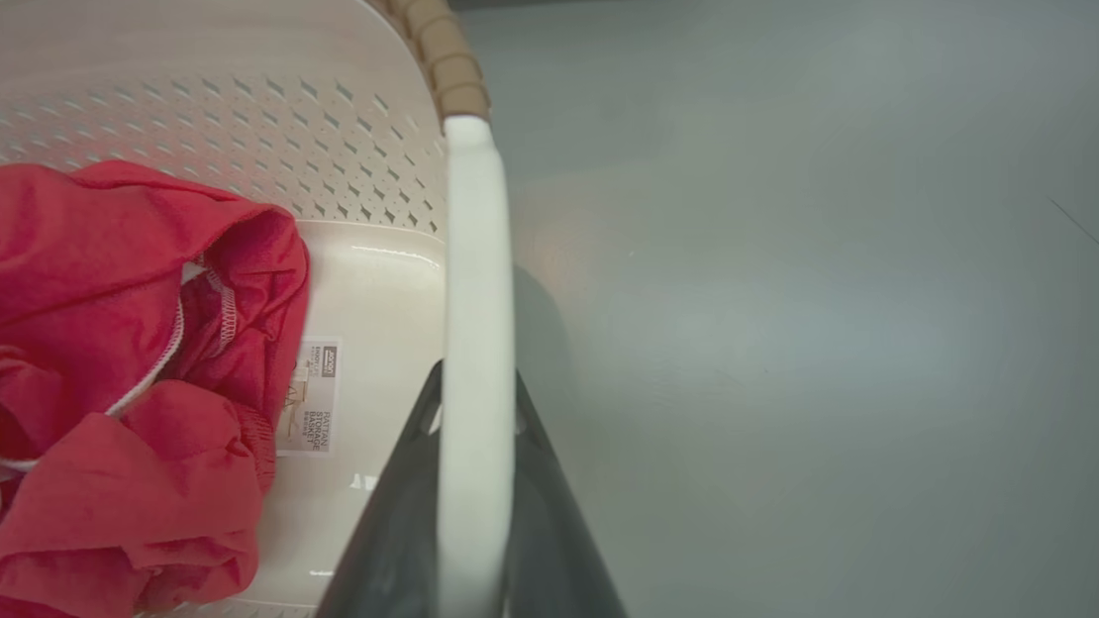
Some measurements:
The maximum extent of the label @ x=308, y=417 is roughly 5cm.
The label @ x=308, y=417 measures 2cm across.
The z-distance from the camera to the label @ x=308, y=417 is 22cm.
